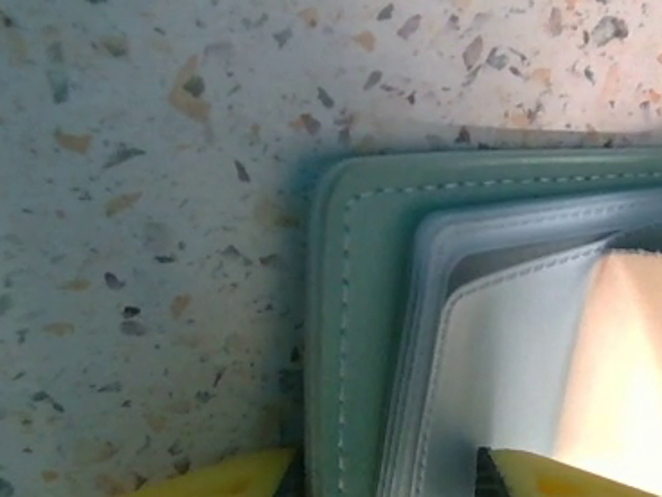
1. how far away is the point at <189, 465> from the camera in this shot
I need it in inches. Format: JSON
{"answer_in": 3.4}
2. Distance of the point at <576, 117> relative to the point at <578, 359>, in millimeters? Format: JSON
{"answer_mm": 34}
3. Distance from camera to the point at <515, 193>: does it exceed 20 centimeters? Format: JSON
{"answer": false}
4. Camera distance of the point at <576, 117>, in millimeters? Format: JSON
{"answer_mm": 90}
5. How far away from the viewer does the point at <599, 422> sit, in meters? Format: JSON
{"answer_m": 0.100}
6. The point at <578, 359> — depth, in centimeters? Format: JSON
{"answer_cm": 9.8}
